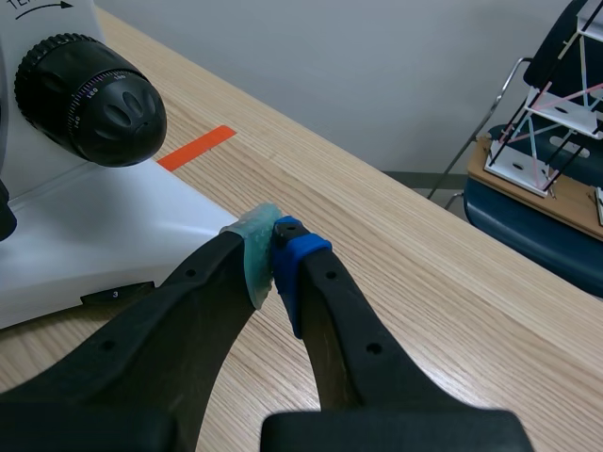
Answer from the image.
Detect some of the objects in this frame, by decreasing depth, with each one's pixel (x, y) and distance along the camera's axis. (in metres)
- brown wooden board: [574, 204]; 0.830 m
- blue chair: [576, 257]; 0.755 m
- orange tape strip: [172, 161]; 0.345 m
- white microscope: [87, 215]; 0.218 m

